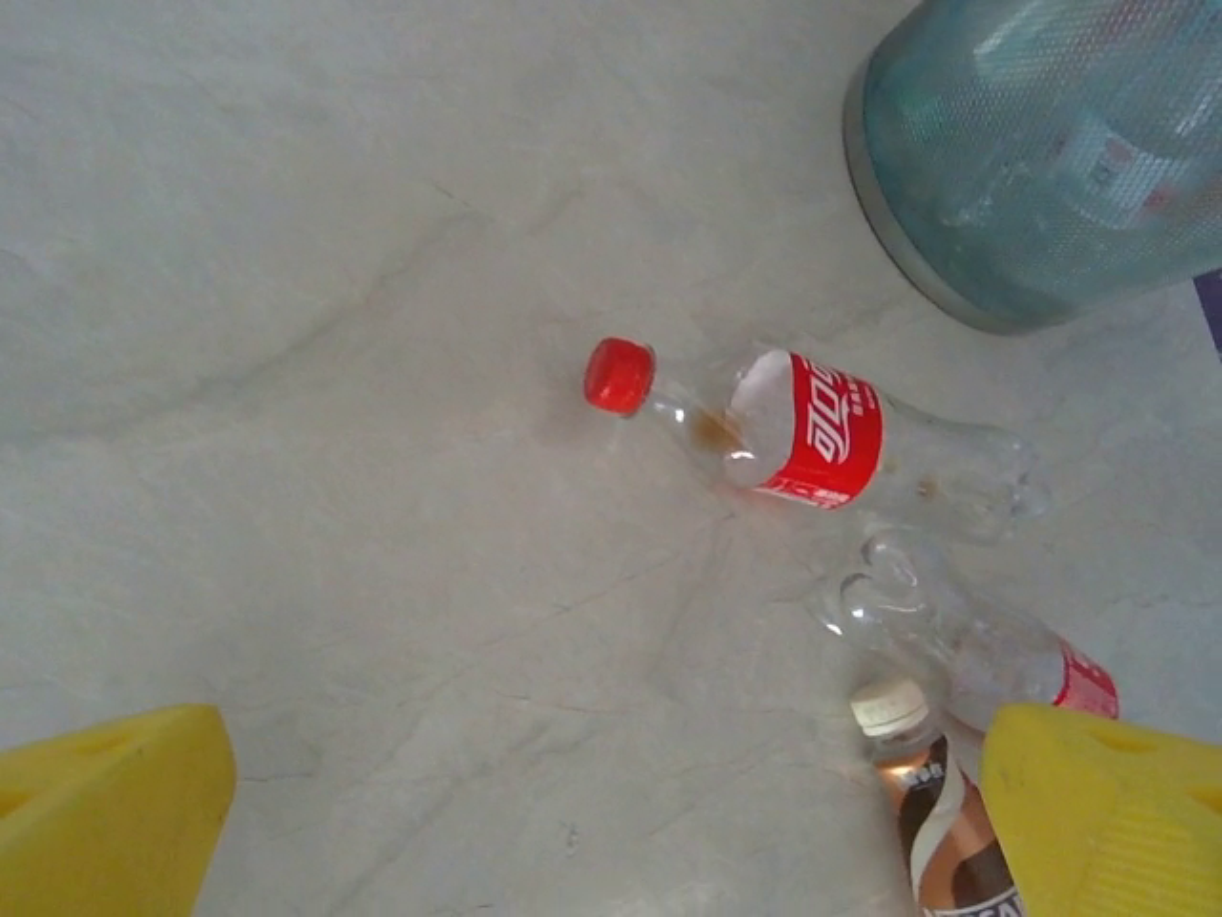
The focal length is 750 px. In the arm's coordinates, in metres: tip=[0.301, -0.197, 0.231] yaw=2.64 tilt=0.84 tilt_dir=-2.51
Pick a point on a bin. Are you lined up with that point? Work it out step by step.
Bin: pixel (1041, 153)
Going straight down, the gripper lands at: (362, 705)
Error right in the image ≈ 0.277 m
Error up in the image ≈ 0.247 m
Image right, in the arm's axes = (cos(yaw), sin(yaw)) = (cos(2.64), sin(2.64)) = (-0.877, 0.481)
Image up, in the arm's axes = (-sin(yaw), cos(yaw)) = (-0.481, -0.877)
Move = error right · image right + error up · image up = 0.277 · (-0.877, 0.481) + 0.247 · (-0.481, -0.877) = (-0.362, -0.083) m
Target = tip + move = (0.301, -0.197) + (-0.362, -0.083) = (-0.061, -0.280) m
Length of the move = √((-0.362)² + (-0.083)²) = 0.371 m
Lined up (within 0.02 m)? 0.371 ≥ 0.02, so no
